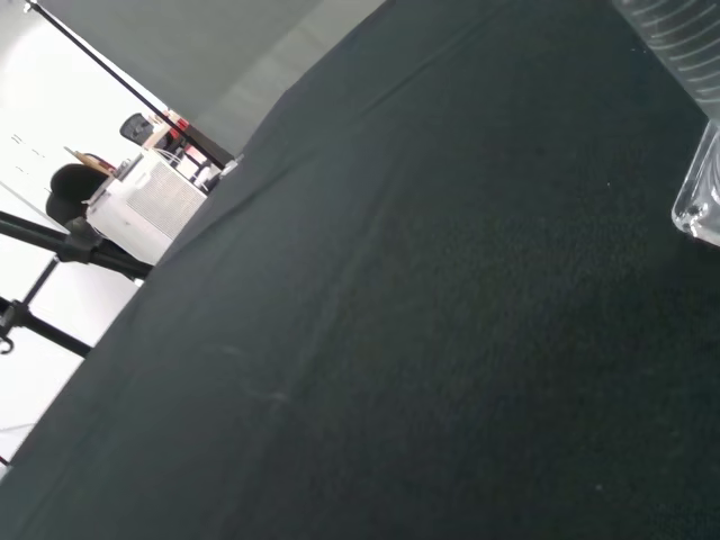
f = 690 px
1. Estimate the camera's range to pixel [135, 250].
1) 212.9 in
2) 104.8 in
2)
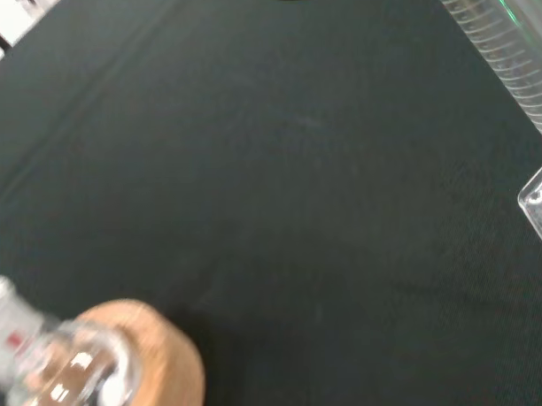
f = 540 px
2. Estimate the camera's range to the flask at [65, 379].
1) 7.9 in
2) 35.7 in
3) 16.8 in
1)
